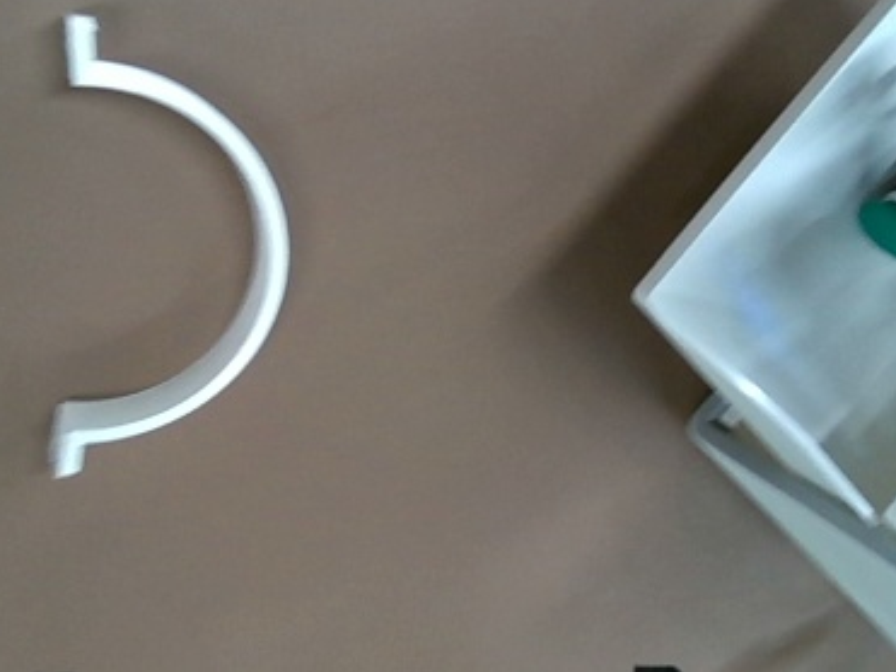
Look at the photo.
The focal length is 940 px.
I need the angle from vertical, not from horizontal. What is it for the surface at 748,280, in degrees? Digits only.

89

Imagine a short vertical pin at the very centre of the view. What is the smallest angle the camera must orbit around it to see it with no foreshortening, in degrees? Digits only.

57

